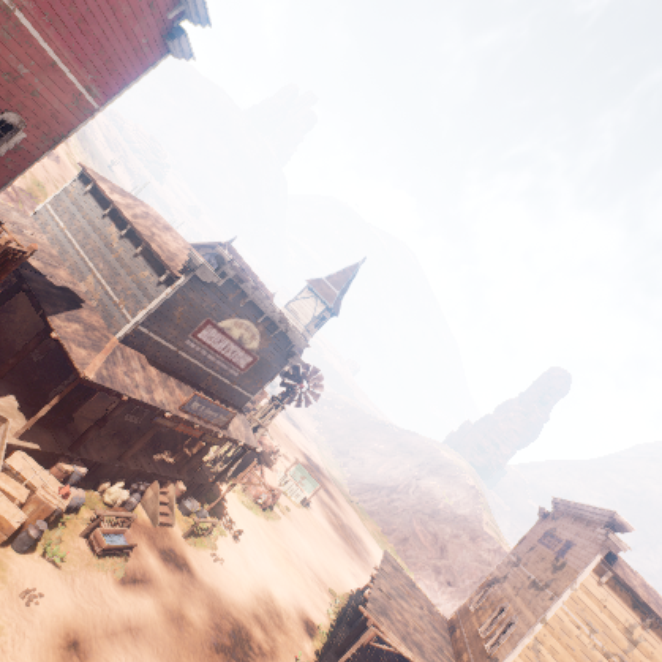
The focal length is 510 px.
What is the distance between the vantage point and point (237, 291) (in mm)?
19671

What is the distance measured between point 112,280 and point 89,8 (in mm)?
9465

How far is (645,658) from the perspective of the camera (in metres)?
17.7

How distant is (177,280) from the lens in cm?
1736

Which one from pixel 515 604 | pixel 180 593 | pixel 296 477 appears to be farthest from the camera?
pixel 296 477

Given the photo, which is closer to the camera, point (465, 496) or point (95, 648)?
point (95, 648)

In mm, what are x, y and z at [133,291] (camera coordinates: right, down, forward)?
(-6856, -1442, 17726)

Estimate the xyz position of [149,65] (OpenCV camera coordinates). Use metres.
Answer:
(-5.08, -7.48, 13.82)

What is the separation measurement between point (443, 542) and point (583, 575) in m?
46.0

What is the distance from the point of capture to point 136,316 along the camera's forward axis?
1725 centimetres

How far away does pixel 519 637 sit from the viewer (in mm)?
18894

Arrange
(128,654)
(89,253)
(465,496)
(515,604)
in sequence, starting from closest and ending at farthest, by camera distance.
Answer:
(128,654), (89,253), (515,604), (465,496)

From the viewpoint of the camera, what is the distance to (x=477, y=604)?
83.6ft

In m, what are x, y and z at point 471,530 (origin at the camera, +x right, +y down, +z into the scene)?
(17.28, 24.07, 63.26)

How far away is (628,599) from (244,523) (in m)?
17.8

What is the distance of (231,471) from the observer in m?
30.5

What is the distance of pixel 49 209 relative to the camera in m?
20.5

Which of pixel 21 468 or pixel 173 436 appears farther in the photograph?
pixel 173 436

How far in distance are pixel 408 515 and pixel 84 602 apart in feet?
183

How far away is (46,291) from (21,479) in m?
5.81

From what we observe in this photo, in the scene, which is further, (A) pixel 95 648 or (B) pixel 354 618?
(B) pixel 354 618

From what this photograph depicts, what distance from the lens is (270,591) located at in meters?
23.9

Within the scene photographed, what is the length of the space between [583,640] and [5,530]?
1843cm
